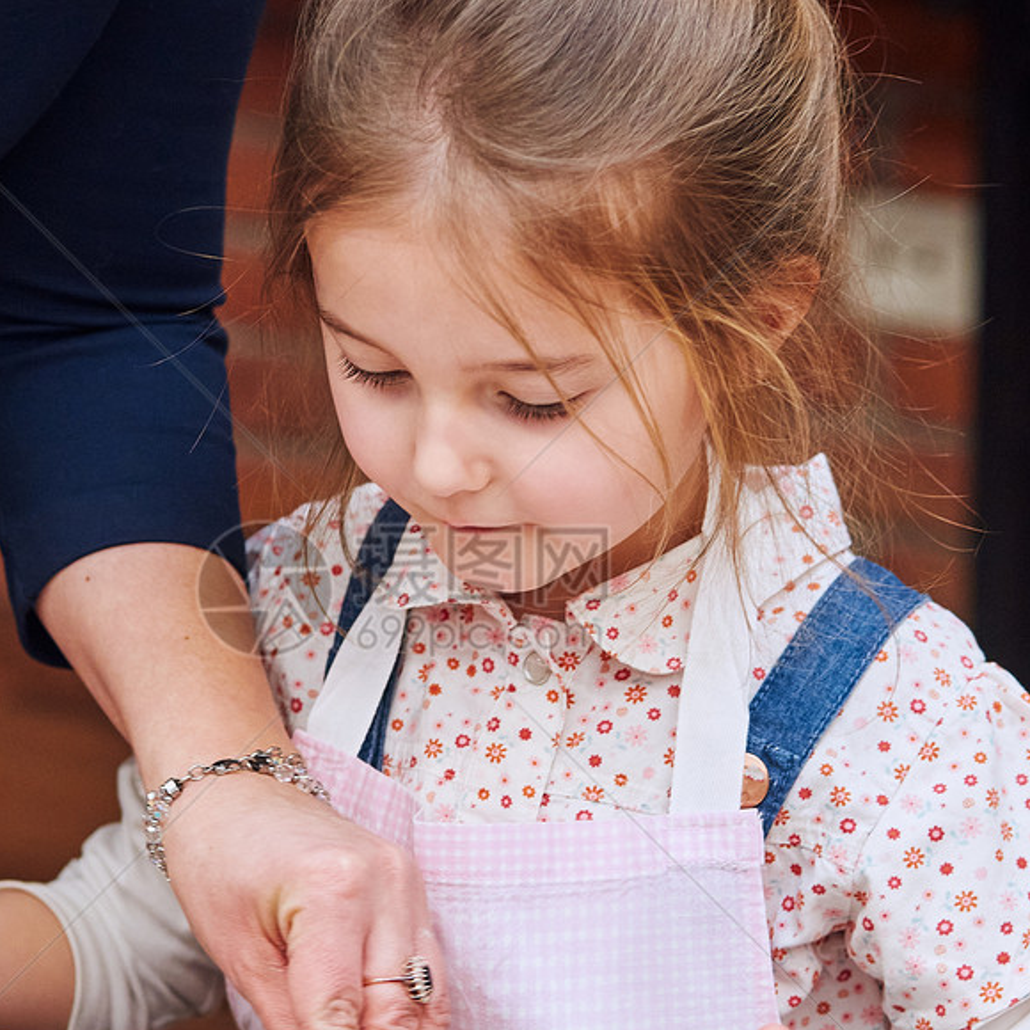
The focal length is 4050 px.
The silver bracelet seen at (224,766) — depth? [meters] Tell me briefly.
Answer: Estimated at 1.58 meters.
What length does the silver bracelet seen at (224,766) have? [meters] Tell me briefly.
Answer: 0.06 meters or so.
